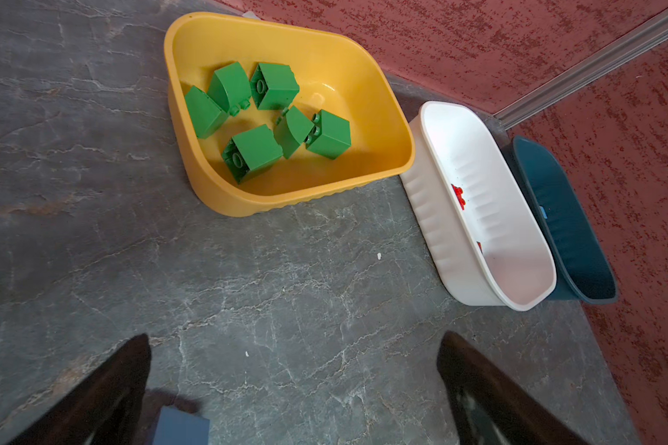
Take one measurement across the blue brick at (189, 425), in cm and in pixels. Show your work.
True size ~ 3.2 cm
Endpoints: (156, 425), (209, 425)
Size in the image = 209 - 156 = 53 px
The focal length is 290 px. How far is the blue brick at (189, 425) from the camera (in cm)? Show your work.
Distance from the camera = focal length * true size / size in the image = 290 * 3.2 / 53 = 17.5 cm
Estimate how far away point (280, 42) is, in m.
0.300
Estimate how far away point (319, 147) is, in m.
0.319
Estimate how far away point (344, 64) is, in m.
0.357
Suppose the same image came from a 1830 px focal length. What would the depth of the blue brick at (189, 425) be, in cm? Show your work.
Distance from the camera = focal length * true size / size in the image = 1830 * 3.2 / 53 = 110.5 cm
